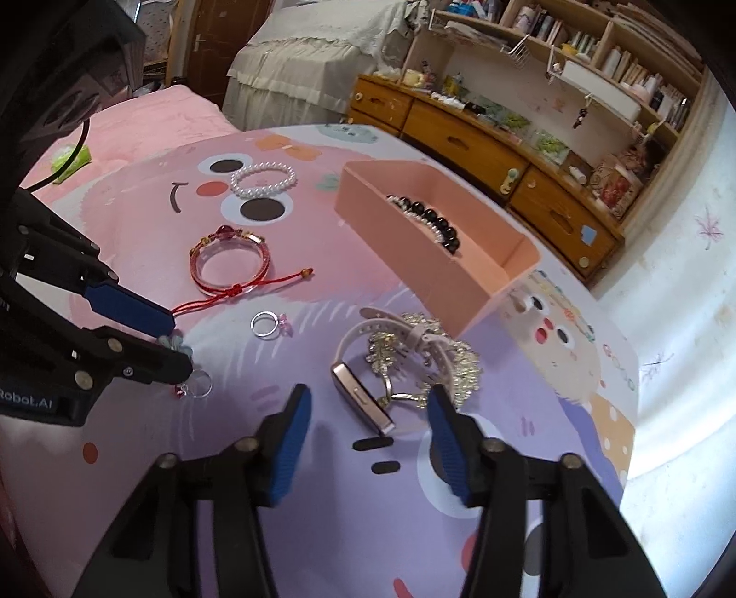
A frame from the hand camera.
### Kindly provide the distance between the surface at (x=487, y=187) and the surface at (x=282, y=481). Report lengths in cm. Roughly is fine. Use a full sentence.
The distance separating the surface at (x=487, y=187) and the surface at (x=282, y=481) is roughly 94 centimetres.

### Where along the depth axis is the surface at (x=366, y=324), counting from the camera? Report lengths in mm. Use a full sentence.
Seen from the camera, the surface at (x=366, y=324) lies at a depth of 154 millimetres.

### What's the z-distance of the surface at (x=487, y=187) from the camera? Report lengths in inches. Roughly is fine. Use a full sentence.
From where the picture was taken, the surface at (x=487, y=187) is about 31 inches away.

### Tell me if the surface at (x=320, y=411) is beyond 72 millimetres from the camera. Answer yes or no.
yes

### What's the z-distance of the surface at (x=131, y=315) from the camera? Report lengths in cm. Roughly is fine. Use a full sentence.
The surface at (x=131, y=315) has a depth from the camera of 11 centimetres.

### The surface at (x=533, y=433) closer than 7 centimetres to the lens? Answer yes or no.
no

